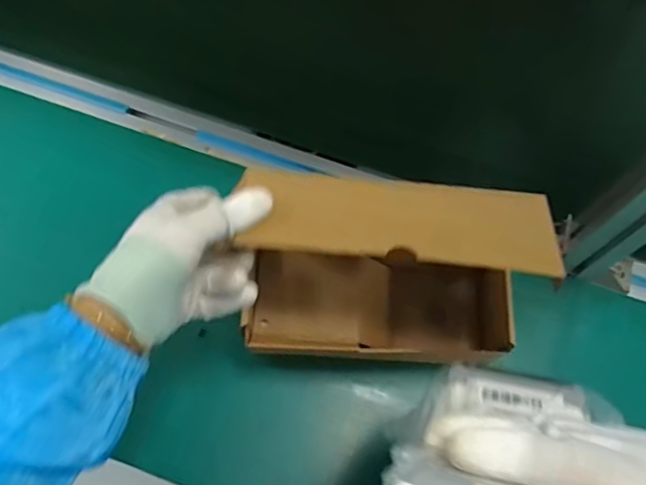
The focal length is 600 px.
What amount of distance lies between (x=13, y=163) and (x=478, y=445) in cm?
62.1

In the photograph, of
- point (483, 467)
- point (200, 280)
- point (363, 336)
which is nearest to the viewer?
point (483, 467)

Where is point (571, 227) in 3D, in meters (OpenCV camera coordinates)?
(0.238, -0.014, 0.572)

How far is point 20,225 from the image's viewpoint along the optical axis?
2.176 ft

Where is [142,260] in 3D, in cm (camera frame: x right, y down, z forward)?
(-10.4, 1.0, 34.2)

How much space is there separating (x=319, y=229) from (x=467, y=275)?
23.4 cm

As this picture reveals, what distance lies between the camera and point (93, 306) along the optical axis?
1.078 feet

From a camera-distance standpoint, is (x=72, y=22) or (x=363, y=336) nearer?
(x=363, y=336)

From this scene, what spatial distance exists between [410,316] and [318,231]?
7.94 inches

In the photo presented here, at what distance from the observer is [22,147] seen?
66.3 centimetres

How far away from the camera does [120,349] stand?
0.331 m

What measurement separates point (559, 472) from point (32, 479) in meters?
0.254

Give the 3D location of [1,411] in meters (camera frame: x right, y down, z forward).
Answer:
(-0.158, 0.083, 0.293)

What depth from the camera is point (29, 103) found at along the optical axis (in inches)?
26.02

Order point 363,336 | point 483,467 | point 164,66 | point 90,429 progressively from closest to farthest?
point 483,467, point 90,429, point 363,336, point 164,66

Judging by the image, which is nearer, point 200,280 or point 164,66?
point 200,280

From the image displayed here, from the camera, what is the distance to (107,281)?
1.107 ft

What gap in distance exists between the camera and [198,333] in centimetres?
54.9

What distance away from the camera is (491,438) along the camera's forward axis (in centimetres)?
21.9

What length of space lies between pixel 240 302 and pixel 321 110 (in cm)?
90.2

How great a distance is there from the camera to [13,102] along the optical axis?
66.1cm

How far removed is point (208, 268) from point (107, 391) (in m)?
0.113

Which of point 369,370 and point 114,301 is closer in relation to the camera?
point 114,301
